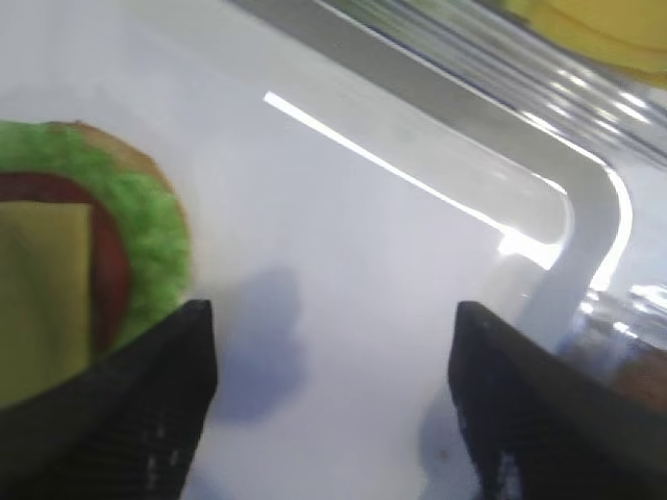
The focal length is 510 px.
How far forward must the end effector still travel before its fingertips draw level with the yellow cheese slice at column 45, row 236, in centimetres? Roughly is fine. Don't use digits.
Five centimetres
What lateral offset do the fingertips have to make up to be aligned with the yellow cheese slice at column 45, row 236, in centimetres? Roughly is fine. Don't use digits.
Left ten centimetres
